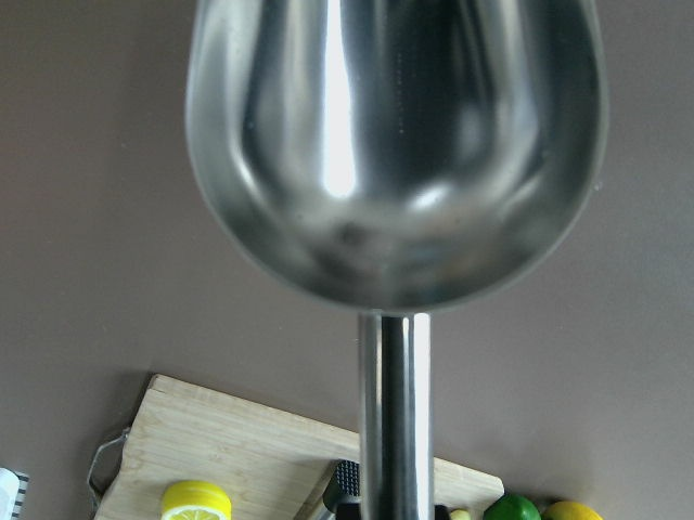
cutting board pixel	x=261, y=444
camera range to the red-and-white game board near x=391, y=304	can't see any red-and-white game board
